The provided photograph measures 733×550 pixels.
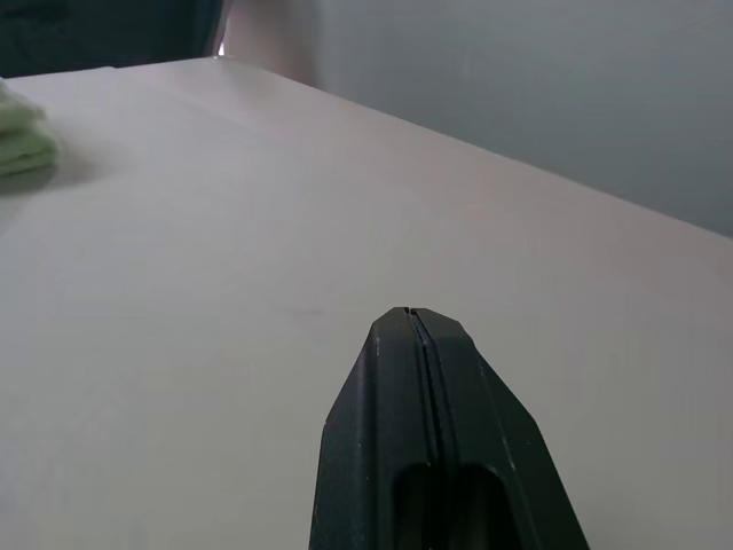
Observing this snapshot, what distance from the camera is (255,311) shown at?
0.26m

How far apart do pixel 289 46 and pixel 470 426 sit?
92.1 cm

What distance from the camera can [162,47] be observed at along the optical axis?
2.766 feet

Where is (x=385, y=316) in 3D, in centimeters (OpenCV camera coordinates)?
(0.5, 0.8, 8.8)

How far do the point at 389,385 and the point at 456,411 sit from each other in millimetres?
10

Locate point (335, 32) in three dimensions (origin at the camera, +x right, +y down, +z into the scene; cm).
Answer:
(-4.6, -44.0, 81.4)

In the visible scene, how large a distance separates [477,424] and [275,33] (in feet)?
3.09

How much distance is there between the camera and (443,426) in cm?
6.2

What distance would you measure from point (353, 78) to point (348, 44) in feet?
0.20

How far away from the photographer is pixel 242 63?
31.66 inches

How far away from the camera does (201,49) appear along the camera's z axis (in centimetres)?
84.6

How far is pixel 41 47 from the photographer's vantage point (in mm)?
832

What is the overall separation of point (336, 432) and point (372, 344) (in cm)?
1.6

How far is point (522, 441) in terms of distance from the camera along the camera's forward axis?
0.06 meters

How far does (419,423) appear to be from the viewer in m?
0.06

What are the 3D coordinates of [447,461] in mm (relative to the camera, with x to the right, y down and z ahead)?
(11, 24, 59)

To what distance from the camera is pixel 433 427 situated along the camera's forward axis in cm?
6.3
